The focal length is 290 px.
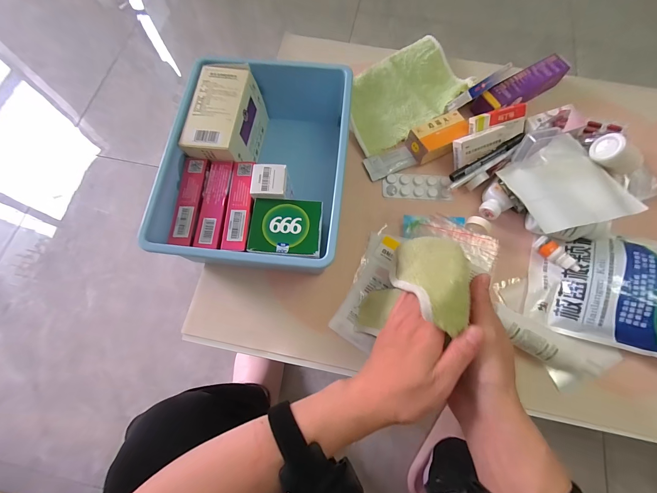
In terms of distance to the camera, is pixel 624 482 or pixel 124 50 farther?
pixel 124 50

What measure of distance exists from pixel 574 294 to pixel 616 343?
8.0 cm

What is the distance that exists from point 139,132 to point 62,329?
26.66 inches

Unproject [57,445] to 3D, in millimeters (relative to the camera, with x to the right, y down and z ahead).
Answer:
(-638, 468, 688)

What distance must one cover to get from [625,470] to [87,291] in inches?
53.17

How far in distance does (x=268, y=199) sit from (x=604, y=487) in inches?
37.39

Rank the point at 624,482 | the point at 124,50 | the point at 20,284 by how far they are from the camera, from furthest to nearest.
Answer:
the point at 124,50 > the point at 20,284 > the point at 624,482

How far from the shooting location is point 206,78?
0.425 meters

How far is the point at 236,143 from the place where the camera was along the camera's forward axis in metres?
0.410

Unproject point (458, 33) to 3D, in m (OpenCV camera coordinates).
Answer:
(0.507, -0.830, 1.141)

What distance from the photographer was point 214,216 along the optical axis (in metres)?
0.385

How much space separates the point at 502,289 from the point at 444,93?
14.32 inches

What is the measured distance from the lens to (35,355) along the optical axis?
29.58 inches

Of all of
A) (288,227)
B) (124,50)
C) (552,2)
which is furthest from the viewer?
(552,2)

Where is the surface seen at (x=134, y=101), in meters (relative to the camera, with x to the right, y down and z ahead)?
(-0.679, -0.507, 1.021)

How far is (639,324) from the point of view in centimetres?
38.2

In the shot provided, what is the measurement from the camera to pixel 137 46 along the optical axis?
40.54 inches

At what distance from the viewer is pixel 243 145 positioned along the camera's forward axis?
1.422 feet

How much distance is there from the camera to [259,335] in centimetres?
41.3

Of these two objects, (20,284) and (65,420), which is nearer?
(65,420)

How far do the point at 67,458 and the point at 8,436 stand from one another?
0.133 metres

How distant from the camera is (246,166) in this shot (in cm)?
41.0
